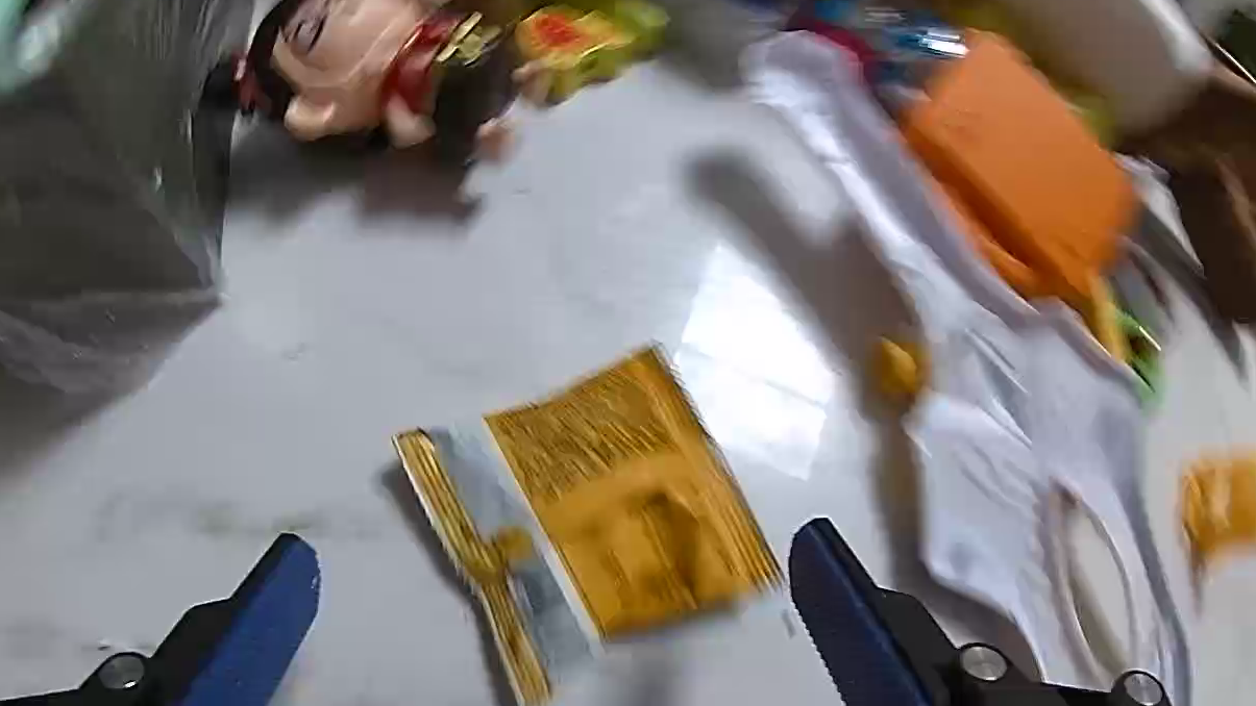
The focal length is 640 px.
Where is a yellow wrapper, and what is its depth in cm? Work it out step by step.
Pixel: (591, 514)
Edges: (462, 573), (716, 449)
Apparent size = √((716 − 462)² + (573 − 449)²) = 283 px
True size ≈ 7.0 cm
Depth = focal length × true size / apparent size = 640 × 7.0 / 283 = 15.8 cm
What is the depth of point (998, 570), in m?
0.144
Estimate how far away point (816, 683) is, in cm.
14.2
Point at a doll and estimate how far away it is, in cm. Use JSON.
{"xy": [348, 53], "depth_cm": 16.7}
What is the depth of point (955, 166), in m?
0.159
